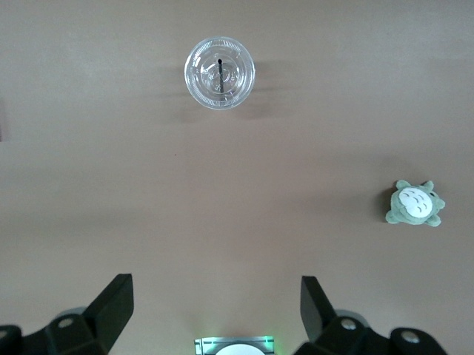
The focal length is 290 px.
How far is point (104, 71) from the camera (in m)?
0.534
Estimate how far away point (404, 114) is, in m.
0.556
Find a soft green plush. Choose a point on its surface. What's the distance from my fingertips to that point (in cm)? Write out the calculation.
Where the fingertips would meet: pixel (220, 282), depth ≈ 16.4 cm
Soft green plush: pixel (415, 205), depth ≈ 53.6 cm
Forward = object depth - fingertip depth = 53.6 - 16.4 = 37.2 cm
Right of the fingertips ≈ 34.5 cm
Down from the fingertips ≈ -1.0 cm
Total distance = sqrt(forward^2 + right^2 + down^2) = sqrt(37.2^2 + 34.5^2 + (-1.0)^2) = 50.7 cm
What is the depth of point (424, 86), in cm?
54.2
